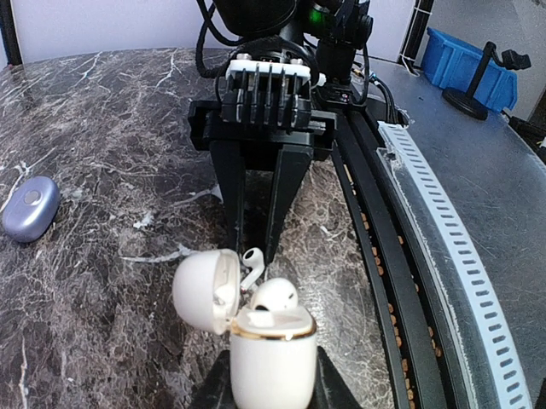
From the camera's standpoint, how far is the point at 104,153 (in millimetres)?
268

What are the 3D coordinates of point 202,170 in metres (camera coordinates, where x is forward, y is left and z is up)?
(0.264, 0.058, 0.032)

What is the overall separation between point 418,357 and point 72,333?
22.9cm

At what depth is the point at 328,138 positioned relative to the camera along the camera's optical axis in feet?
0.64

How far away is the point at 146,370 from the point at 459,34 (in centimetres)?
97.6

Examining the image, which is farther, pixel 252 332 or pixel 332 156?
pixel 332 156

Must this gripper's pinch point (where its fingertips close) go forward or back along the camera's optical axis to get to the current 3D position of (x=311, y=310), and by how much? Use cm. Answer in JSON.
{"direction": "forward", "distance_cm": 9.0}

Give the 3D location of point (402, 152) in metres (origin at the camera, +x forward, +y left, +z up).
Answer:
(0.323, -0.164, 0.064)

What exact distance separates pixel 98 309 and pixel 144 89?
31.9 cm

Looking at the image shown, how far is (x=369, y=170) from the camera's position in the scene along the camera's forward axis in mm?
294

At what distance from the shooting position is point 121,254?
19.4 centimetres

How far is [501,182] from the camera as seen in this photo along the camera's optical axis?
317 mm

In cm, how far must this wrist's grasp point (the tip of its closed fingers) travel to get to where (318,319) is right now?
9.4

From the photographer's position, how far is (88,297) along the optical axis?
16.7cm

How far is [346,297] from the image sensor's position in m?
0.19

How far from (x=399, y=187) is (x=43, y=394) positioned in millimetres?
339

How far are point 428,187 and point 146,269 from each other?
0.930ft

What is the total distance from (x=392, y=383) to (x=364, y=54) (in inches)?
16.04

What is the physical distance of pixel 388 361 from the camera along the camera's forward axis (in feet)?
0.53

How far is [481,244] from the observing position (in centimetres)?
23.5

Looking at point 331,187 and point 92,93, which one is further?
point 92,93

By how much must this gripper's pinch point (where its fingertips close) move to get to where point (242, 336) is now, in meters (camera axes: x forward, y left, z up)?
(-0.031, 0.008, 0.024)

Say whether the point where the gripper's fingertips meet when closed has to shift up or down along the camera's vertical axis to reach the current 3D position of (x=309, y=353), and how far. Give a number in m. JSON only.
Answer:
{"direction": "up", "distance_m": 0.020}

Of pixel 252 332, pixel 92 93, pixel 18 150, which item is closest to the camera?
pixel 252 332

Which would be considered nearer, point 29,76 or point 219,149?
point 219,149

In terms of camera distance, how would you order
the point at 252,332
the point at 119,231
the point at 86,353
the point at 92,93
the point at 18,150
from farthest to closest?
1. the point at 92,93
2. the point at 18,150
3. the point at 119,231
4. the point at 86,353
5. the point at 252,332

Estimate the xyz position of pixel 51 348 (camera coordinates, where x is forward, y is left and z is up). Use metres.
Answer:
(0.136, 0.137, -0.091)
